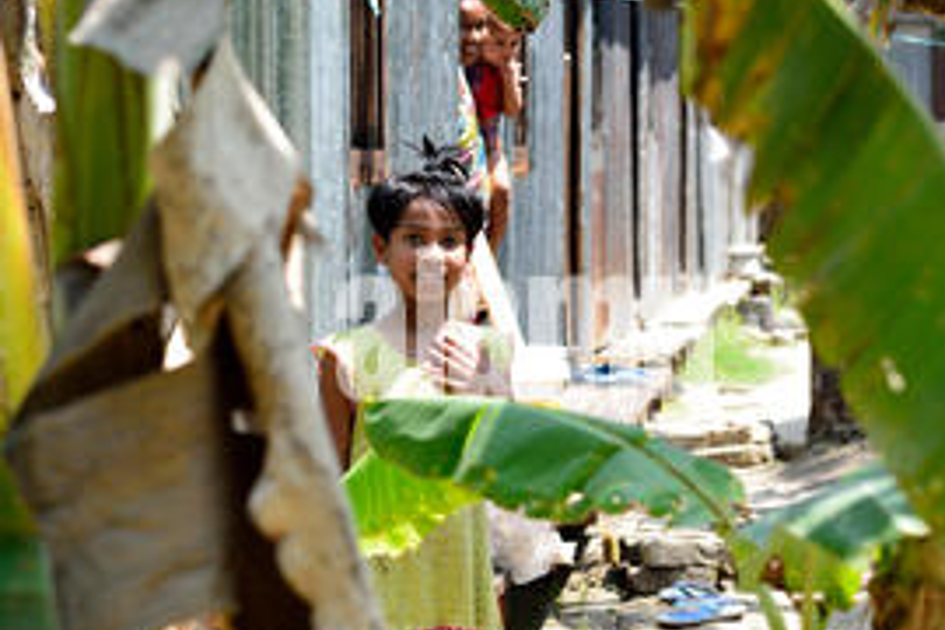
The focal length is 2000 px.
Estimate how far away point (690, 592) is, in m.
7.609
